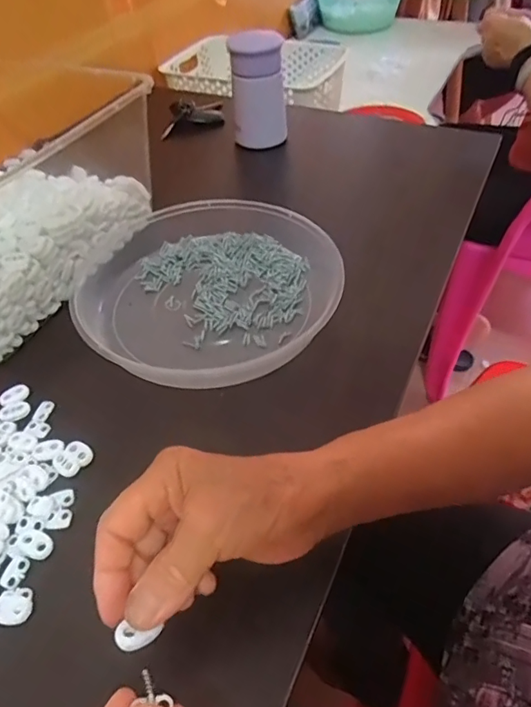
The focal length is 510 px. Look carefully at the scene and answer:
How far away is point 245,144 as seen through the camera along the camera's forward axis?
0.701m

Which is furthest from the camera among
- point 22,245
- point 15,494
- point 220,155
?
point 220,155

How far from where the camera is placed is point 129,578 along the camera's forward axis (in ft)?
0.823

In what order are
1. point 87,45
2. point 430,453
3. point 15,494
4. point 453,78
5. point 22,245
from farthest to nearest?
point 453,78 → point 87,45 → point 22,245 → point 15,494 → point 430,453

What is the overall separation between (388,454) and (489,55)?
97.6 cm

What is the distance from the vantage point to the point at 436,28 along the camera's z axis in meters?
1.300

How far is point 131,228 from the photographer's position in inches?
21.20

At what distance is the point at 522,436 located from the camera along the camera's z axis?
286mm

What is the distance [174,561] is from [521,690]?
0.218m

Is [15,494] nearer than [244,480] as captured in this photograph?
No

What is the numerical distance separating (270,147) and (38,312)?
416mm

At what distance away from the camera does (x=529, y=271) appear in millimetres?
1050

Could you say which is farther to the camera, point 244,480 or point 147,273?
point 147,273

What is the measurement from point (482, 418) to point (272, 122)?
0.548 meters

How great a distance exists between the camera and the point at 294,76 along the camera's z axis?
39.42 inches

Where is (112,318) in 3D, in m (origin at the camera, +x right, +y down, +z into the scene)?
(-0.141, -0.032, 0.468)

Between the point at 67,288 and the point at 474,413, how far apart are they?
1.224 feet

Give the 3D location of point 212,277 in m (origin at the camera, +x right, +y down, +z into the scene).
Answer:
(-0.052, -0.075, 0.499)

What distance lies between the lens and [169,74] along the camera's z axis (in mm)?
955

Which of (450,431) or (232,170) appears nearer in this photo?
(450,431)

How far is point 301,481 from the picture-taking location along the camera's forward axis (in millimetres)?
242

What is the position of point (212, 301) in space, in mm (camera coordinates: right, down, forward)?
(-50, -49, 476)

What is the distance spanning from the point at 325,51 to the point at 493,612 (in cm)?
98.7
